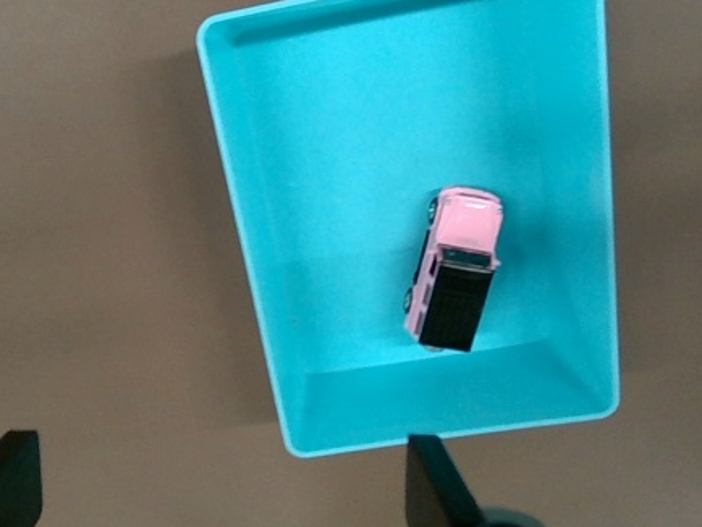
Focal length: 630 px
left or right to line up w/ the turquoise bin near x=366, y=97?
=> For the turquoise bin near x=366, y=97, it's right.
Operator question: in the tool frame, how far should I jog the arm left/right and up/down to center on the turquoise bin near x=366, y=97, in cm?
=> You'd move 8.9 cm to the right and 11.7 cm up.
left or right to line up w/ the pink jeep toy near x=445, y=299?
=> For the pink jeep toy near x=445, y=299, it's right.
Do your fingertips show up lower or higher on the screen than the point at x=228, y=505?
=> In the photo, the fingertips appear higher than the point at x=228, y=505.
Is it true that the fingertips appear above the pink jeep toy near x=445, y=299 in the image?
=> No.
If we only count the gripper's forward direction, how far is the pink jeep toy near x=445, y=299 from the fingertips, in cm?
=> About 30.7 cm along the axis.
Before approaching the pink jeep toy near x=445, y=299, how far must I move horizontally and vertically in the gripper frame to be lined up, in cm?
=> The in-plane displacement from the gripper axis to the pink jeep toy near x=445, y=299 amounts to 14.7 cm to the right and 3.6 cm down.
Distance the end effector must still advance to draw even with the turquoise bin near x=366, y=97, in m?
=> 0.337 m in the pointing direction.
